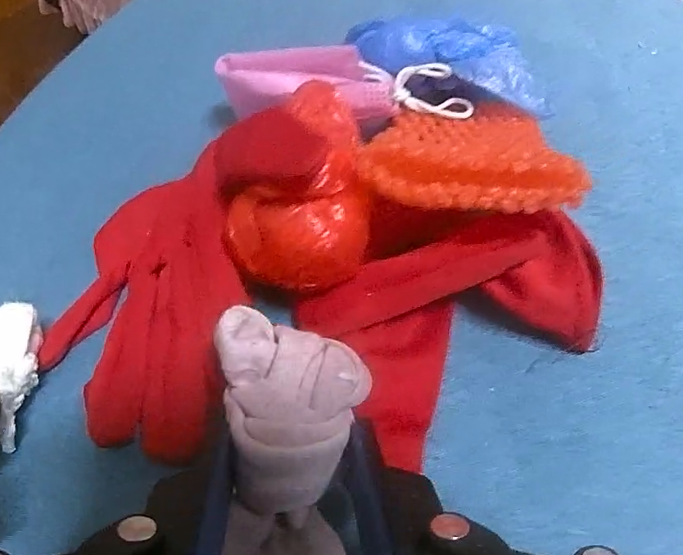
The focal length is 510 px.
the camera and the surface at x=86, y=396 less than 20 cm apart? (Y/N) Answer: Y
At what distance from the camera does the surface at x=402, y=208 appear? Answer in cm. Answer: Around 14.8 cm.
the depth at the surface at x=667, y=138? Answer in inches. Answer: Around 8.8 in.
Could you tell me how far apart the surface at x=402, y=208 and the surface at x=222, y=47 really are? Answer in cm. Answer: About 23.3 cm apart.
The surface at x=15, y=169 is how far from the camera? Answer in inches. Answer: Roughly 10.3 in from the viewpoint.
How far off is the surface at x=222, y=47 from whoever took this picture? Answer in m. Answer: Somewhere near 0.310 m.
